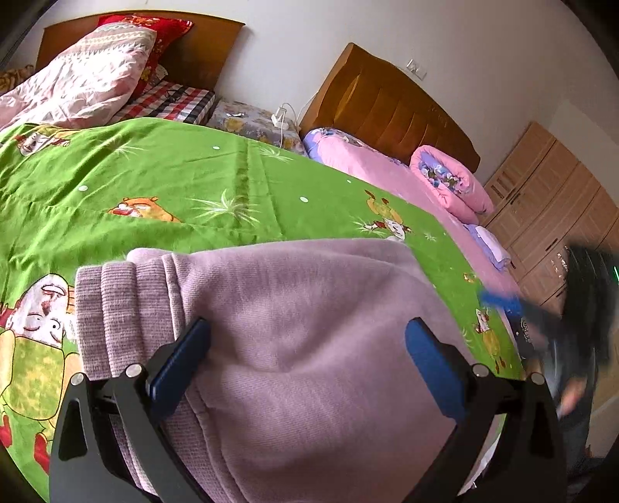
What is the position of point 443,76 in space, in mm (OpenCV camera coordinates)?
(1026, -1359, 1228)

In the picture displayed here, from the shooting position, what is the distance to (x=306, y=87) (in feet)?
4.001

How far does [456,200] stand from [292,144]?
104.9 centimetres

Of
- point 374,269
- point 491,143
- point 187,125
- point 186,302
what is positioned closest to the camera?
point 186,302

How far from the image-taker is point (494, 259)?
1.231 metres

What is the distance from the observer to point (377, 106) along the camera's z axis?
1.259 meters

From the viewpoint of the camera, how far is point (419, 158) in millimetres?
1484

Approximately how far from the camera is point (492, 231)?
7.058 feet

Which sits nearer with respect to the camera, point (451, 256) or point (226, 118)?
point (451, 256)

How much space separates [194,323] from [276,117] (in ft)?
4.324

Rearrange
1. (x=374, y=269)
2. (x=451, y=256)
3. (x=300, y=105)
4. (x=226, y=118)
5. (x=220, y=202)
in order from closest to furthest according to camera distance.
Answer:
(x=374, y=269) < (x=220, y=202) < (x=451, y=256) < (x=226, y=118) < (x=300, y=105)

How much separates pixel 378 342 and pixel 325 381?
0.050m

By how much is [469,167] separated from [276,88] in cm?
189.0

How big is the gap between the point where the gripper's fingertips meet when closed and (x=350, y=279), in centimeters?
4.9

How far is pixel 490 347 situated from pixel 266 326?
433mm

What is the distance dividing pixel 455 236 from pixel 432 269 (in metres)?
0.820

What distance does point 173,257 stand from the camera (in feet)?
0.350

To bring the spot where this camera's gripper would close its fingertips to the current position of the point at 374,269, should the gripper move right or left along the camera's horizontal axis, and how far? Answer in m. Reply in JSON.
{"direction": "right", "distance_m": 0.053}

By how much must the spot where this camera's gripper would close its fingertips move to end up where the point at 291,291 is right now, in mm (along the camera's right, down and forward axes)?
(-10, -13, 4)

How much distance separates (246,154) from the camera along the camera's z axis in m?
0.342

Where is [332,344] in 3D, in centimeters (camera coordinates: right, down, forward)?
(1.3, 5.3, 13.2)

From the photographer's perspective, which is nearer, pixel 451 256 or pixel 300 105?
pixel 451 256

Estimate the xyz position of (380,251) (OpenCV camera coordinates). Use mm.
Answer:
(77, -3, 248)

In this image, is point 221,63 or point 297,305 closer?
point 297,305

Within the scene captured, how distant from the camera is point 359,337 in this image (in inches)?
5.54

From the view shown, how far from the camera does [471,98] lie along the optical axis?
1383 mm

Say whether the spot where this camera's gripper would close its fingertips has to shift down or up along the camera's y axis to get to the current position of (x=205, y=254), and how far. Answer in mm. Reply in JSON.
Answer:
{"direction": "up", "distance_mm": 35}
